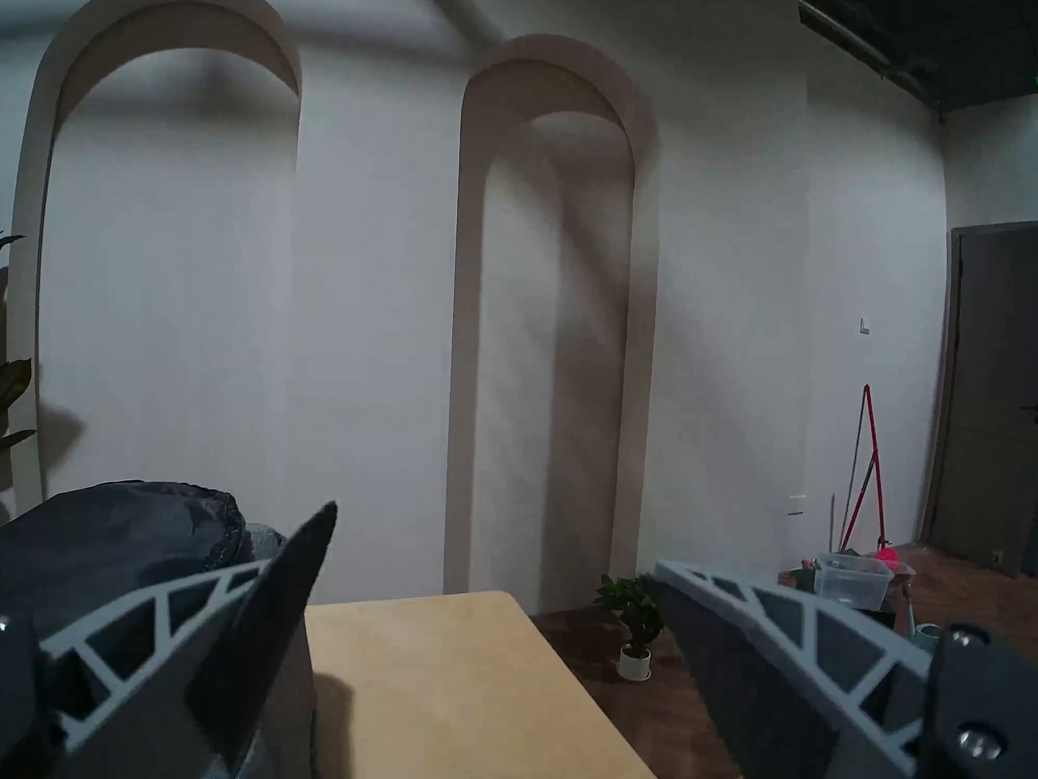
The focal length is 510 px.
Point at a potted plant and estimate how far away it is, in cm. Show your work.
Position in the image: (627, 599)
Edges: (617, 579), (650, 676)
Apparent size = sqrt((650 - 617)**2 + (676 - 579)**2) = 102 px
Real size ~ 34.1 cm
Distance = focal length * real size / apparent size = 510 * 34.1 / 102 = 170.5 cm
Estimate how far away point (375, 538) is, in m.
1.62
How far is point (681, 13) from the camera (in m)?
1.76
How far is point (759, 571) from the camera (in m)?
2.21
